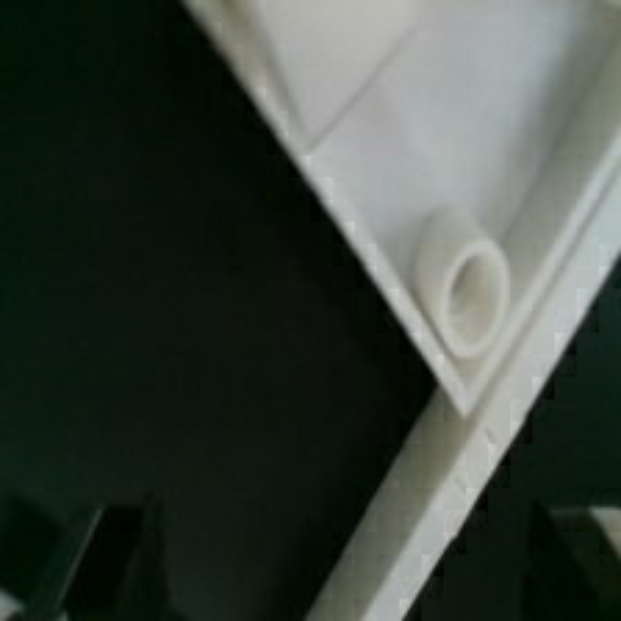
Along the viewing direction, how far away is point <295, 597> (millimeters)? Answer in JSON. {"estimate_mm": 255}
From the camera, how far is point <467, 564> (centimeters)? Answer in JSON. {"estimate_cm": 28.1}
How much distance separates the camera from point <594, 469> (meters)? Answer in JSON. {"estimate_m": 0.285}
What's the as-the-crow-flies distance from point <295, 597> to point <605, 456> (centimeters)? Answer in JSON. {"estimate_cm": 20.6}
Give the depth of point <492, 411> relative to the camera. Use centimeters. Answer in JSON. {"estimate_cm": 21.5}
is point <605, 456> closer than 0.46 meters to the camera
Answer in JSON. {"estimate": true}
